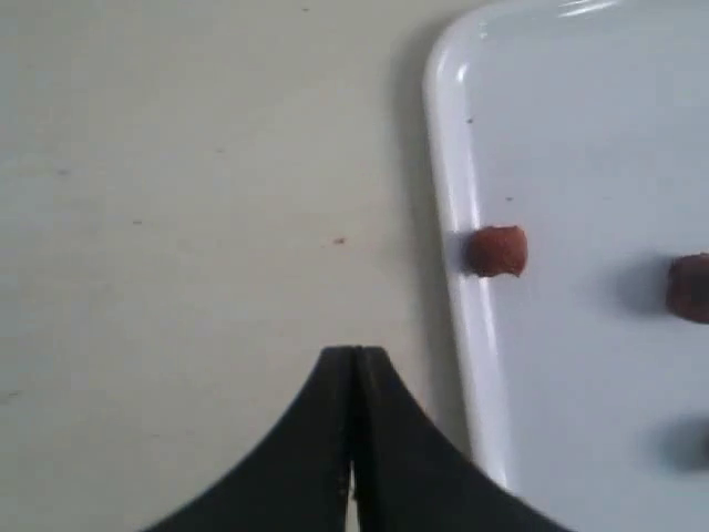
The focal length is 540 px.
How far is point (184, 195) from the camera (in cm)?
26.5
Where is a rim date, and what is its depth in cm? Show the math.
Pixel: (495, 251)
Endpoints: (462, 253), (527, 250)
Size in pixels = √((527 - 462)² + (253 - 250)²) = 65 px
Actual size ≈ 2.9 cm
Depth = focal length × actual size / size in pixels = 540 × 2.9 / 65 = 24.1 cm
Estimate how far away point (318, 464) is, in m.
0.072
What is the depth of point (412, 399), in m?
0.093
